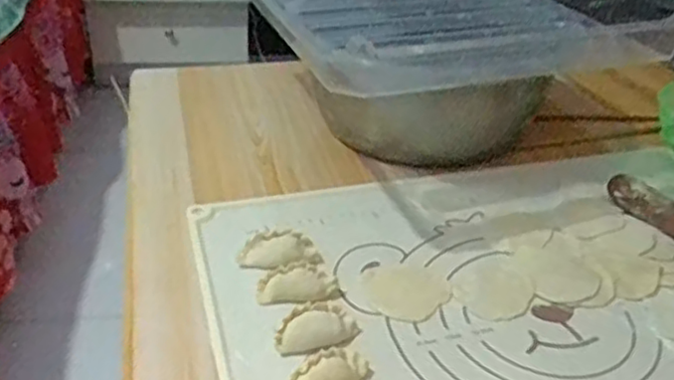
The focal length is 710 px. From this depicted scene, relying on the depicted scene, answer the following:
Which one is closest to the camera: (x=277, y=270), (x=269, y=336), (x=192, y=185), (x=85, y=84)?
(x=269, y=336)

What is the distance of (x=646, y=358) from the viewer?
0.486 metres

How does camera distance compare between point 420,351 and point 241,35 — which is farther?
point 241,35

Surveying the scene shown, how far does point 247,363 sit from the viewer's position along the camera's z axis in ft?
1.538

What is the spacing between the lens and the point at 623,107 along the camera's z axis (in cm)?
83.0

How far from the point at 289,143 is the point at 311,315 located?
10.70 inches

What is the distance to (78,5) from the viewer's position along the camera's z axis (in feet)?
6.417

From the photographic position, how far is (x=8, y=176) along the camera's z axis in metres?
1.240

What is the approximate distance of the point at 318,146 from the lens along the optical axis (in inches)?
28.10

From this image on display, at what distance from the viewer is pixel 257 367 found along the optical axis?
1.528 ft

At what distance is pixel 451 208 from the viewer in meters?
0.633

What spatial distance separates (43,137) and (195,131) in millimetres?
786

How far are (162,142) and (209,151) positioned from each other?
50mm

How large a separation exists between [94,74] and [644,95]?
159.2 cm

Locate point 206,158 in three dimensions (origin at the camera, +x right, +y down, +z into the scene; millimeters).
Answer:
(-133, -32, 721)

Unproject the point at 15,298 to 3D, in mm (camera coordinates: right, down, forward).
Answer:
(-607, 205, 1340)

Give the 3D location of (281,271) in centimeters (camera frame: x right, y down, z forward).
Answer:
(-4.1, 6.0, 52.9)

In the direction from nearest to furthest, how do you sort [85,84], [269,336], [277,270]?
[269,336], [277,270], [85,84]

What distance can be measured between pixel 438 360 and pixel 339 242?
0.521ft

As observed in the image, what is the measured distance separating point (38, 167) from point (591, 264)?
3.591 feet

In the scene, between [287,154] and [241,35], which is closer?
[287,154]

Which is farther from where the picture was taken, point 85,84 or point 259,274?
point 85,84

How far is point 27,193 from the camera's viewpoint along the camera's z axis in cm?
129.1
